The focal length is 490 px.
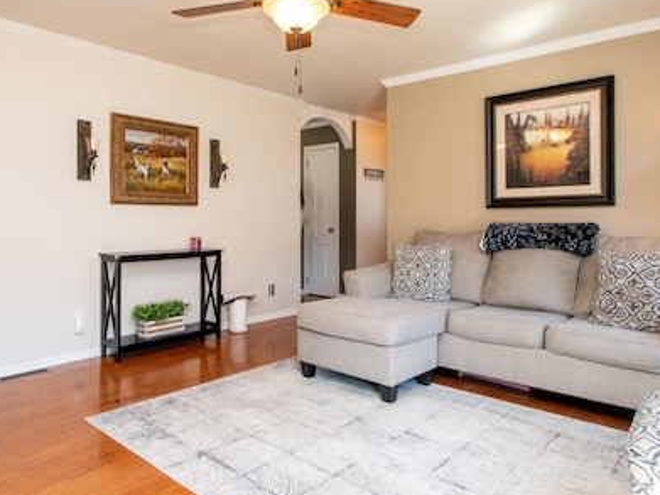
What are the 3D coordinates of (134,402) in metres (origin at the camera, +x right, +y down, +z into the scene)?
(-1.20, 0.94, 2.99)

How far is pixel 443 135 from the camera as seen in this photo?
14.7 feet

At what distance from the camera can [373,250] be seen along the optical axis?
701 centimetres

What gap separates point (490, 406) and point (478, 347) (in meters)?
0.40

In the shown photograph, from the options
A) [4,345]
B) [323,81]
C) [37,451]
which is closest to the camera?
[37,451]

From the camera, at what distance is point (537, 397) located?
3.19 meters

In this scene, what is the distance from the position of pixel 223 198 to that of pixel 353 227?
2356 mm

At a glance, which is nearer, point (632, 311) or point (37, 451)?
point (37, 451)

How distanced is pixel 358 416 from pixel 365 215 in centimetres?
430

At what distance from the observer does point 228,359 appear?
3947 mm

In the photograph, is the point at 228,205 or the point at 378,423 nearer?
the point at 378,423

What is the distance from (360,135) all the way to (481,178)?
2.77 metres

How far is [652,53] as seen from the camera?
3.45m

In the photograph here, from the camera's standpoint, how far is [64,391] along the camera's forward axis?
317 cm

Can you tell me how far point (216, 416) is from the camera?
2806 millimetres

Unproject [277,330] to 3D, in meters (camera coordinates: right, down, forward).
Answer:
(-0.53, 0.83, 4.94)

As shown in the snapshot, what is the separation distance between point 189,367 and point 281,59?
103 inches

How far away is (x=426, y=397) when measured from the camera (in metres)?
3.17

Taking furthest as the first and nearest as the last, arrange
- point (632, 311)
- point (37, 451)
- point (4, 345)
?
point (4, 345) > point (632, 311) > point (37, 451)

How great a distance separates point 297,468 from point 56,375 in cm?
217

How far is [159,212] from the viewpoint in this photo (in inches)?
172

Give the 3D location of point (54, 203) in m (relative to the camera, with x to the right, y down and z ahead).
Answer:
(-2.09, -0.33, 3.65)

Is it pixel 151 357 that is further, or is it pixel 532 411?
pixel 151 357
